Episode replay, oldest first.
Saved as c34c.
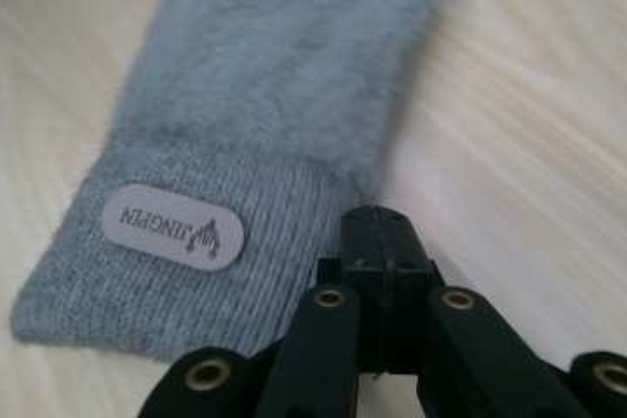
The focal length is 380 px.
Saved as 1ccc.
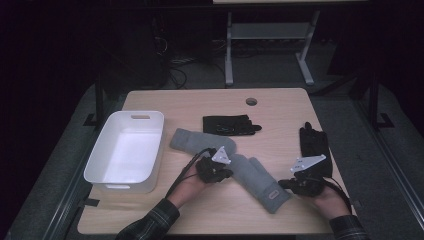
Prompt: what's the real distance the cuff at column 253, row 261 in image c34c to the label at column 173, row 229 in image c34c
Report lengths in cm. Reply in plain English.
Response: Measured point to point, the cuff at column 253, row 261 in image c34c and the label at column 173, row 229 in image c34c are 2.3 centimeters apart.

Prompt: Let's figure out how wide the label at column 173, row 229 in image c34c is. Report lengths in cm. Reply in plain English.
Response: The real width of the label at column 173, row 229 in image c34c is roughly 1.7 centimeters.

